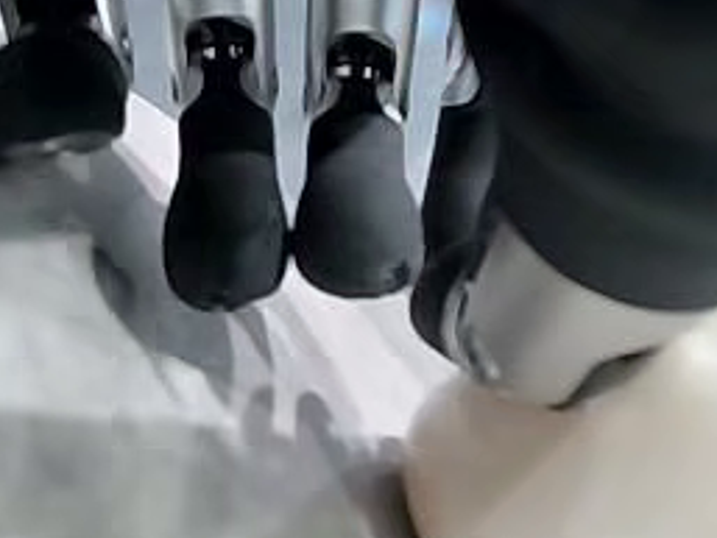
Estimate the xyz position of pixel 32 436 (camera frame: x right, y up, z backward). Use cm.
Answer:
(-3.1, -1.6, -8.3)

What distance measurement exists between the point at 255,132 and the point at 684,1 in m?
0.083

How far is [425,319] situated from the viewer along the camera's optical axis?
0.380 ft

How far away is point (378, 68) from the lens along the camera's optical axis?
5.32 inches

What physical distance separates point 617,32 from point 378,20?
2.89 inches

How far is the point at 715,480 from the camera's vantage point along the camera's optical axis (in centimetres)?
11.9

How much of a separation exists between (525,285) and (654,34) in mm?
40

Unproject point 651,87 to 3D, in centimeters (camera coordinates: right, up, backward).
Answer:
(2.1, 1.3, -6.3)

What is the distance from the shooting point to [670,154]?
6.8 cm

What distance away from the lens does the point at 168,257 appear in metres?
0.118

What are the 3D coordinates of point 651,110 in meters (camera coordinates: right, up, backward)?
(0.022, 0.012, -0.065)

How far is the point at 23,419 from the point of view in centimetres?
8.4

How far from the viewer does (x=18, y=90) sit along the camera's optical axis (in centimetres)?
11.4

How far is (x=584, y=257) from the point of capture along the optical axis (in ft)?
0.274

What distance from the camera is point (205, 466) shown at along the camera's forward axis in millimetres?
107
